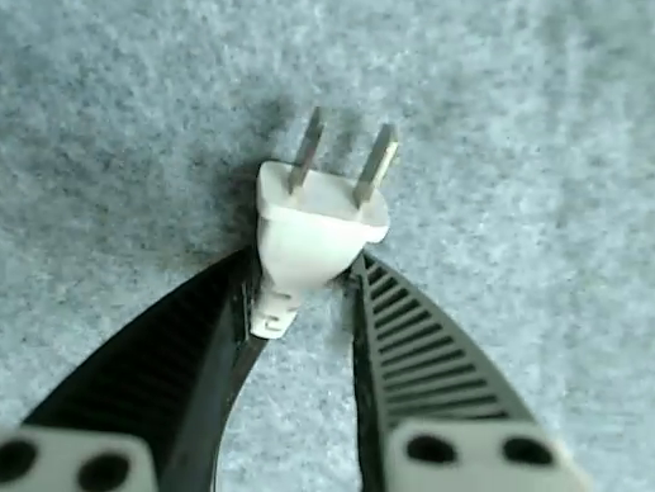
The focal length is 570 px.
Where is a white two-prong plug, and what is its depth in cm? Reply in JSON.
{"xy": [319, 218], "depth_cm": 11.3}
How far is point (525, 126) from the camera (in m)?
0.12
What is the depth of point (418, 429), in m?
0.08
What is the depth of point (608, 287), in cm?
14.2
